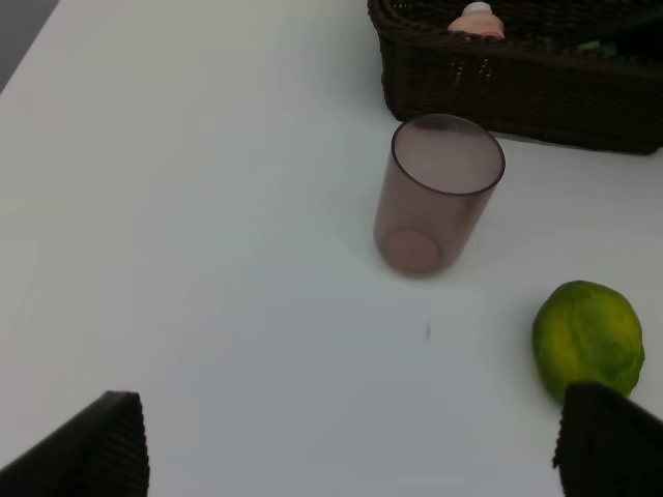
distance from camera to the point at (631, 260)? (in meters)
About 0.466 meters.

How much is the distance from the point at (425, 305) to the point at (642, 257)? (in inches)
About 6.9 inches.

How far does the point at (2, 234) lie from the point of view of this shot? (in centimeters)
Close to 42.0 centimeters.

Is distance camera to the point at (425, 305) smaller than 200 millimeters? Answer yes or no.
No.

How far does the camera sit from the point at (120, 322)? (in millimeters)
It's roughly 392 millimeters from the lens.

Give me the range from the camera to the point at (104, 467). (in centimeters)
10.1 centimeters from the camera.

